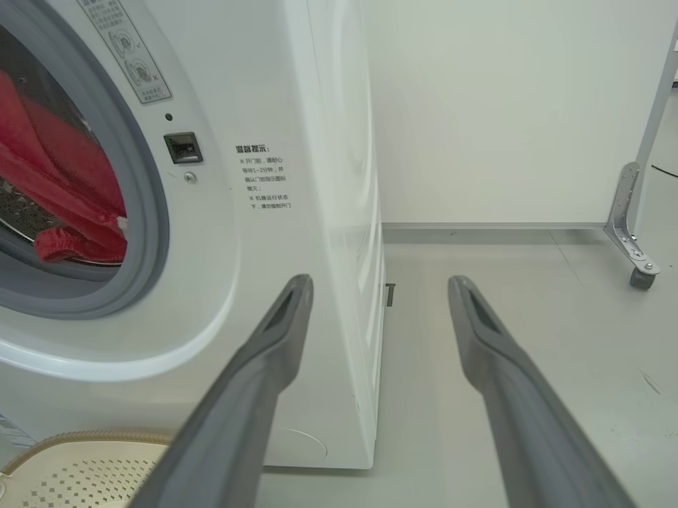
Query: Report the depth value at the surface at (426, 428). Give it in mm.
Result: 501 millimeters
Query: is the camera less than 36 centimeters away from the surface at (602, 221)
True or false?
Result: false
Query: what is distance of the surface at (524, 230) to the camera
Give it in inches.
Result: 37 inches
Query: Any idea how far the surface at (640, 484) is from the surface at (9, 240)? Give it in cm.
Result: 83 centimeters
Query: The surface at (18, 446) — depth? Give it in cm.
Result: 54 centimeters
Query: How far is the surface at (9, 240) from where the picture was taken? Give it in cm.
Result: 42 centimeters
